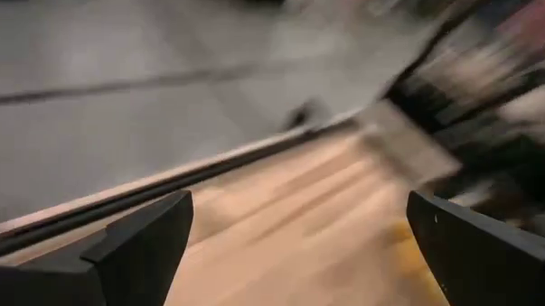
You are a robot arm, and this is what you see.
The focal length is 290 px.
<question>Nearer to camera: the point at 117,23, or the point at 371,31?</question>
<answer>the point at 117,23</answer>
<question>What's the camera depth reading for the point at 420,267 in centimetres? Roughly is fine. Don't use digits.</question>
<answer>fifty-five centimetres</answer>
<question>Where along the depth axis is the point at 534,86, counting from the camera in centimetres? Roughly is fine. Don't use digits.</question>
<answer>one hundred thirty-eight centimetres</answer>
